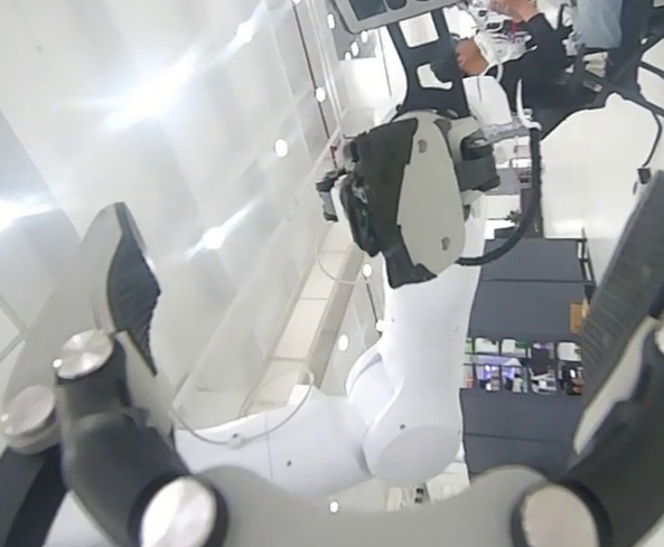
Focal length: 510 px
From the camera's point of view, is the point at (558, 72) more than 0.9 m away? Yes or no?
Yes.
Estimate the camera's range to the point at (184, 243). [m] Digits only.
4.64
Could you work out the distance between the point at (184, 243) and the point at (91, 58), in m? Digits only.
1.72
distance camera the point at (235, 36)
[m] Digits only.
4.86
Could you check if the point at (206, 296) is closer to the camera than 7 m? Yes or no?
Yes.
